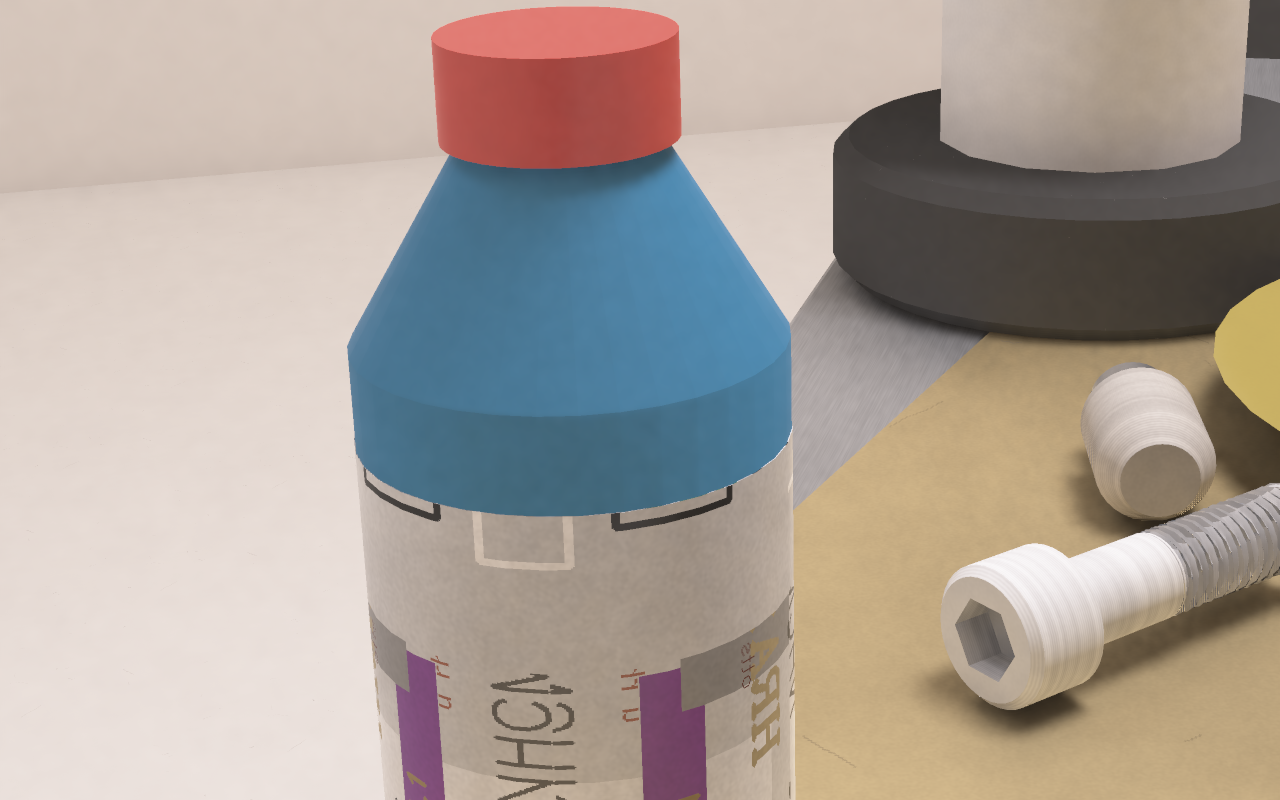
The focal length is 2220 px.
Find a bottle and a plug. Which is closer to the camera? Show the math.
Bottle: pixel (574, 443), depth ≈ 25.8 cm
Plug: pixel (1146, 443), depth ≈ 42.2 cm
Comparison: 25.8 < 42.2
Closer: bottle
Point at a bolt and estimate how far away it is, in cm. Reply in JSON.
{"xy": [1097, 597], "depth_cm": 36.8}
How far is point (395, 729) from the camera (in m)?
0.29
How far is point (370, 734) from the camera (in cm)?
164.1
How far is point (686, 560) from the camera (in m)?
0.27
